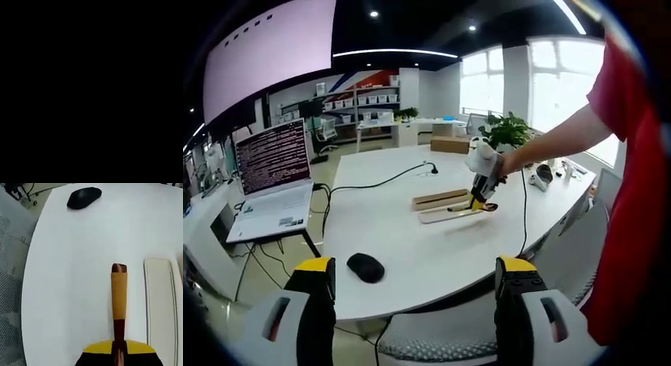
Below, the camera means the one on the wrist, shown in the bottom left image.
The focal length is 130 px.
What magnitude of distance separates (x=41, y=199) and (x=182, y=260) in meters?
2.376

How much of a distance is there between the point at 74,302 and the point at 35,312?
8.4cm

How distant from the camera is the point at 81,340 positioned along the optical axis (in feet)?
0.609

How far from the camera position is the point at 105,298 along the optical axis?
0.679ft

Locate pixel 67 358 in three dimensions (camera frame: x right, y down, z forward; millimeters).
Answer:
(-47, 140, 177)

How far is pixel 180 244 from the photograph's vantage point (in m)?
0.226

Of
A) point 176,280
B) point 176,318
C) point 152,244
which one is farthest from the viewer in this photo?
point 152,244

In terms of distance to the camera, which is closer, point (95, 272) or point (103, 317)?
point (103, 317)

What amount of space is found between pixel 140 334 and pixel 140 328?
0.011m

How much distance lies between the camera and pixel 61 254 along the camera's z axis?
253mm

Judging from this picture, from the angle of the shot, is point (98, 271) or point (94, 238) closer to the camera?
point (98, 271)

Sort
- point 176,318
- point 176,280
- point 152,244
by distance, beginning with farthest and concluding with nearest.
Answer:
point 152,244
point 176,280
point 176,318

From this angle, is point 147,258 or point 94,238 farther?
point 94,238

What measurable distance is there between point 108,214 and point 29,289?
9.69 inches

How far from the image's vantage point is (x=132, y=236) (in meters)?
0.247

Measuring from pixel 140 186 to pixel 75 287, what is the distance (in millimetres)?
388

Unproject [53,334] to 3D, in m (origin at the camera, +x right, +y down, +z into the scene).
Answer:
(-0.072, 0.103, 0.196)

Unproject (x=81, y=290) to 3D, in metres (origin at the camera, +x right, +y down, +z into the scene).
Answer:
(-0.017, 0.027, 0.218)

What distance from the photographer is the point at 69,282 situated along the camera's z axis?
0.227 metres

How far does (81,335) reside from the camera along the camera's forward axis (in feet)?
0.620

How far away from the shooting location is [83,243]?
10.04 inches

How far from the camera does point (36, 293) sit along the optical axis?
230 mm

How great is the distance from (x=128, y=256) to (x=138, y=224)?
93 millimetres
